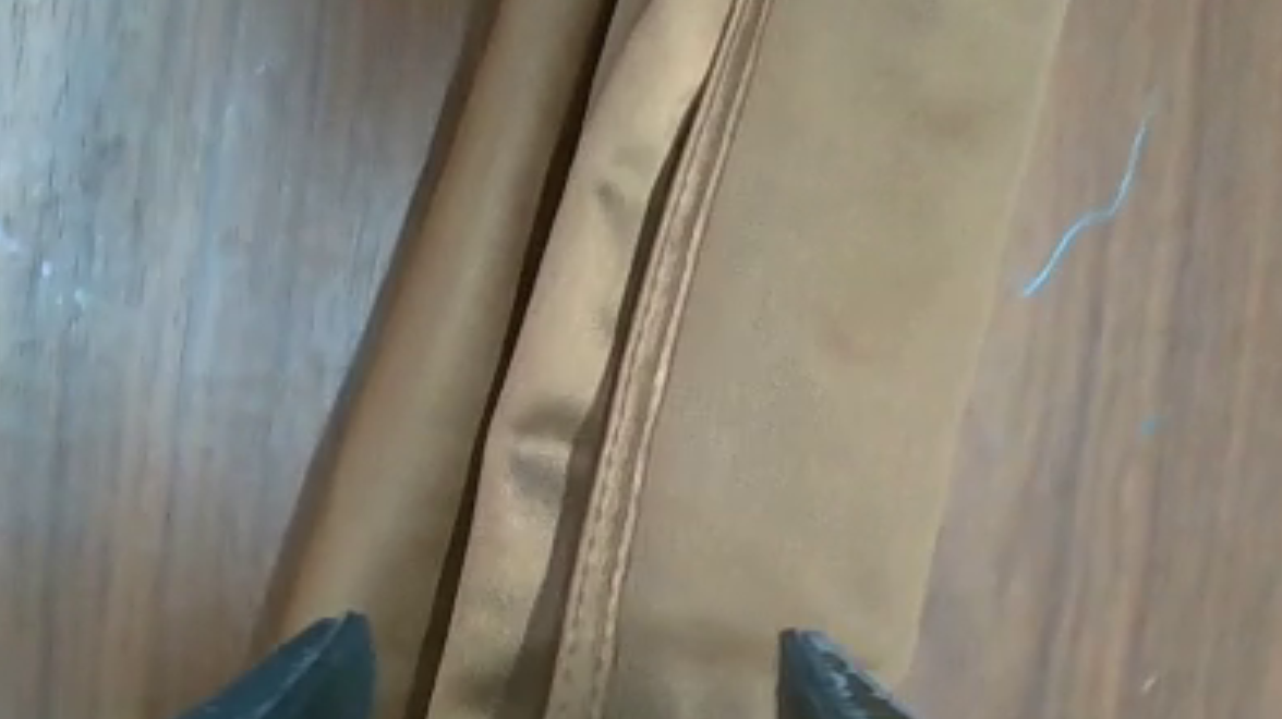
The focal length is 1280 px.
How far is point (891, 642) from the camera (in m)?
0.204
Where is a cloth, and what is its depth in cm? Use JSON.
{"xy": [658, 400], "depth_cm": 18.6}
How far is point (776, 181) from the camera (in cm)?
19.4
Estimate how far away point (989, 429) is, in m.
0.222
